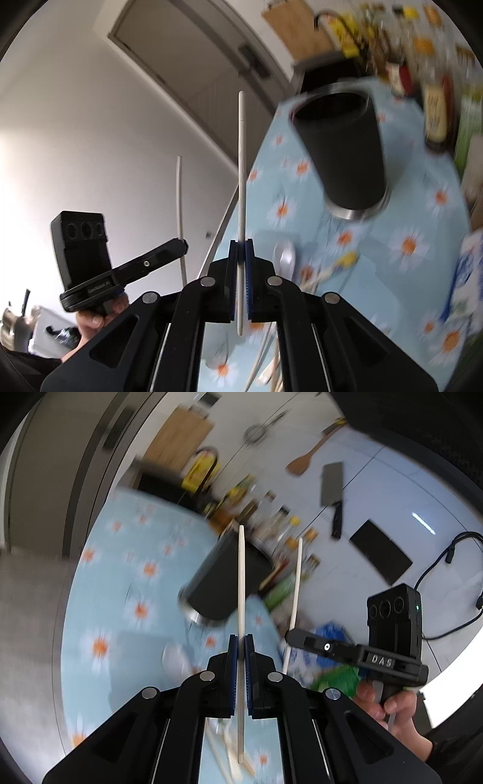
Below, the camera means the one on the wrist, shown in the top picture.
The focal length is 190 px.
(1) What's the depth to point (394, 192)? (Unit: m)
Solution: Looks like 0.215 m.
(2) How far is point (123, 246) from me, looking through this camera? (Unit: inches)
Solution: It's about 43.2 in away.
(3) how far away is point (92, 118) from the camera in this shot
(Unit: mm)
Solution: Close to 932 mm.
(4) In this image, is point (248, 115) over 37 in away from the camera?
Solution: yes
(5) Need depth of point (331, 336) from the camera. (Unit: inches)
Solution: Around 1.9 in.
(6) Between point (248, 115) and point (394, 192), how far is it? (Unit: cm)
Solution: About 131.7 cm, straight-line.
